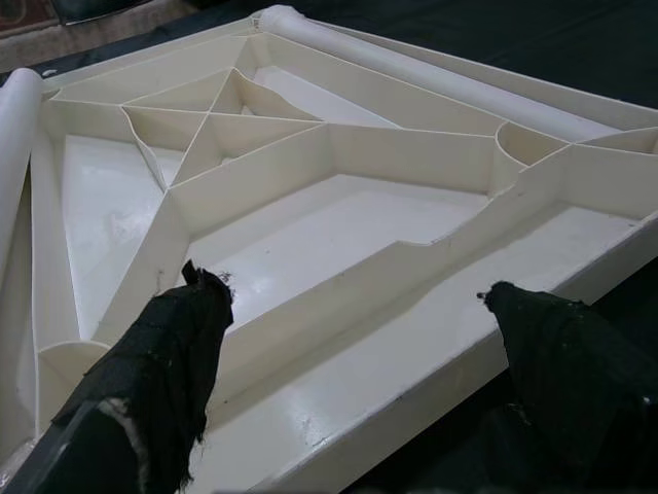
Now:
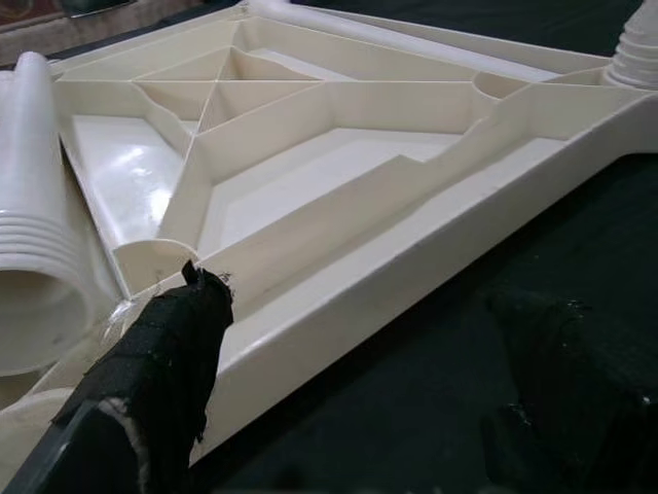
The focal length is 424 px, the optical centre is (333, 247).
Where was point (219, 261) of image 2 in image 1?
hidden
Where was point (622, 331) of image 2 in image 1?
on the gripper
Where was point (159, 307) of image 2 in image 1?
on the gripper
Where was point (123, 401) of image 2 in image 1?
on the gripper
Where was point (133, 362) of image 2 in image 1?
on the gripper
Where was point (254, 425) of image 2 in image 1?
out of view
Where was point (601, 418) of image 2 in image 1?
on the gripper
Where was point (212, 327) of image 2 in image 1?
on the gripper
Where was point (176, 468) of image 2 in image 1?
on the gripper
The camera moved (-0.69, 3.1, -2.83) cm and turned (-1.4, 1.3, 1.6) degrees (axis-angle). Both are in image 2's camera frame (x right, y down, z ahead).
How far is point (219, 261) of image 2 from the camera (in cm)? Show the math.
Same point in image 1: hidden, so can't triangulate
Depth by eye ≈ 14.6 cm
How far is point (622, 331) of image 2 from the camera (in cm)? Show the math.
Same point in image 1: it moves with the camera, so can't triangulate
Depth by eye ≈ 6.9 cm
